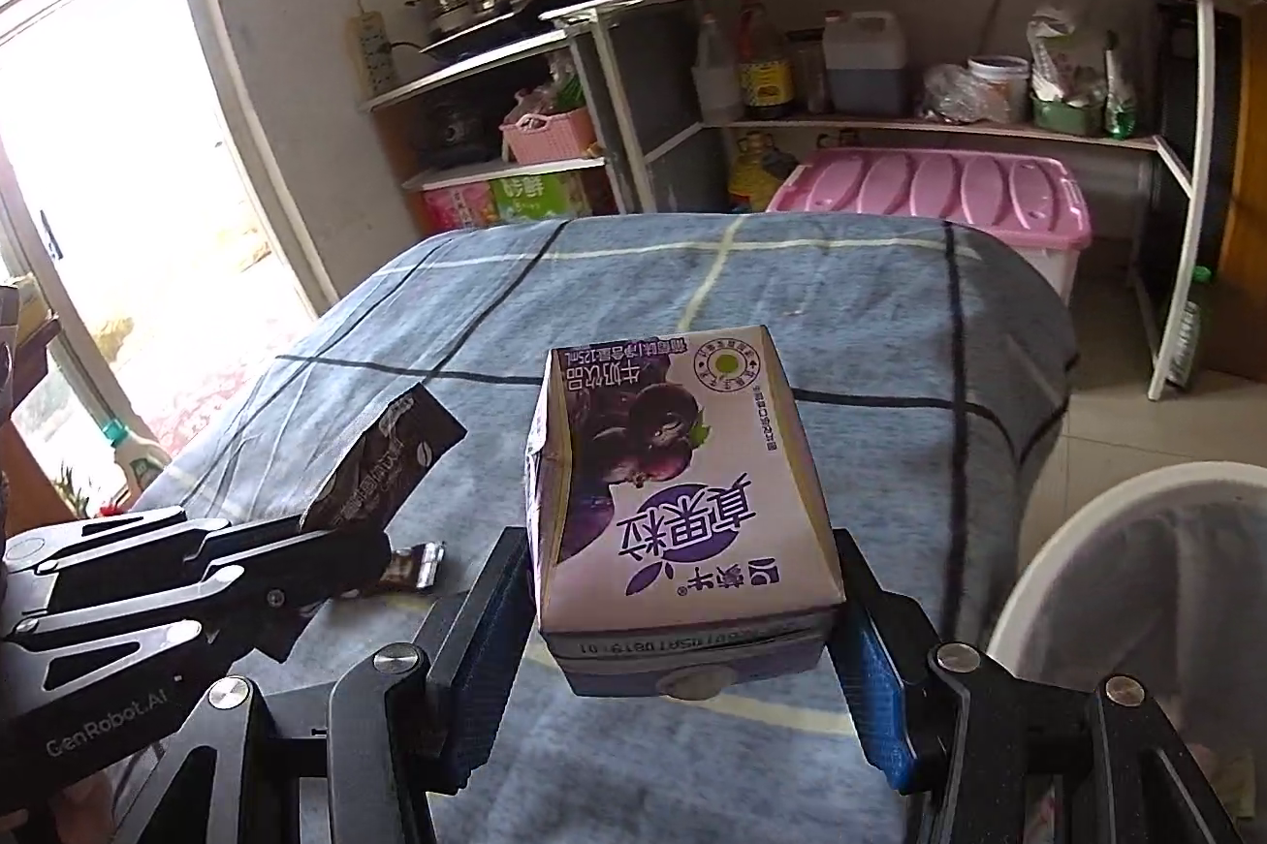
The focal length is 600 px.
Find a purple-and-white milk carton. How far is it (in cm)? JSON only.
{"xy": [687, 572], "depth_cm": 9.3}
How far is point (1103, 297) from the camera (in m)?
1.043
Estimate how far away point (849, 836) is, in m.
0.130
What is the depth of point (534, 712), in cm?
18.7
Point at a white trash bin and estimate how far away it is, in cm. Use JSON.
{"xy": [1156, 576], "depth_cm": 20.2}
